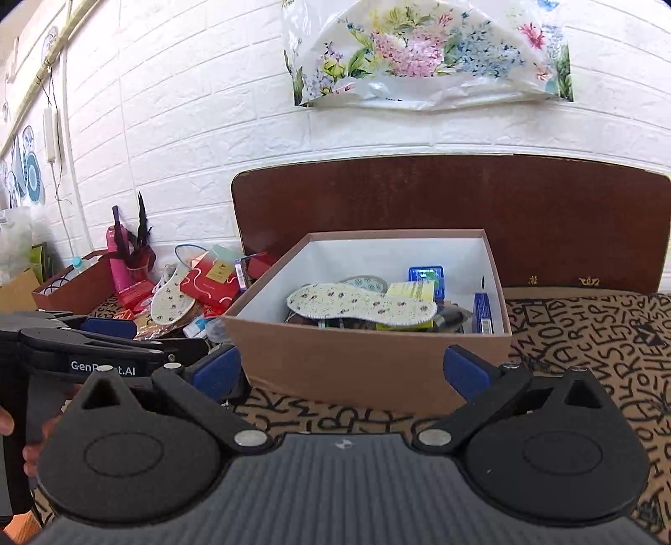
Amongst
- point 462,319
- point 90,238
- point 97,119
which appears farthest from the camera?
point 90,238

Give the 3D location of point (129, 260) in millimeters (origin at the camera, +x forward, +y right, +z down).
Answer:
(672, -550, -31)

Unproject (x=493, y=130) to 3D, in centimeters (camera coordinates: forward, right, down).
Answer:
(42.1, 23.7, -22.5)

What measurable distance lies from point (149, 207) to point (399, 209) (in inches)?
23.35

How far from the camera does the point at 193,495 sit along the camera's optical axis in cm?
3.7

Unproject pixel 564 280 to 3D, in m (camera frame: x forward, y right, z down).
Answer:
(0.456, 0.389, 0.015)

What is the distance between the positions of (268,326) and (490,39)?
0.469 meters

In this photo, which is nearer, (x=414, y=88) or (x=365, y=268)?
(x=414, y=88)

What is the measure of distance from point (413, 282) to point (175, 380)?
1.323 ft

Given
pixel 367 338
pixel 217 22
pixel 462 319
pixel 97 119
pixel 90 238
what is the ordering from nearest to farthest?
1. pixel 367 338
2. pixel 462 319
3. pixel 217 22
4. pixel 97 119
5. pixel 90 238

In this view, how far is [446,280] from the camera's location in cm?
50.4

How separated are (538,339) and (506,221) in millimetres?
193

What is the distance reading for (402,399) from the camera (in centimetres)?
30.7

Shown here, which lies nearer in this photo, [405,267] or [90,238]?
[405,267]

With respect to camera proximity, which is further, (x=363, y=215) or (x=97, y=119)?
(x=97, y=119)

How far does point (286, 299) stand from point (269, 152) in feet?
0.885

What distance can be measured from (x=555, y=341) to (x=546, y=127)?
334mm

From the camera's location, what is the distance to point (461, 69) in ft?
1.192

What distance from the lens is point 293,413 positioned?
334 millimetres

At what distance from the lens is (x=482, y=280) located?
458 millimetres

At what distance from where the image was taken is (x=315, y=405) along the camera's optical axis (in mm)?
347

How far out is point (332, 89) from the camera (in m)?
0.409

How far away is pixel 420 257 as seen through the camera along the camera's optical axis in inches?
19.80
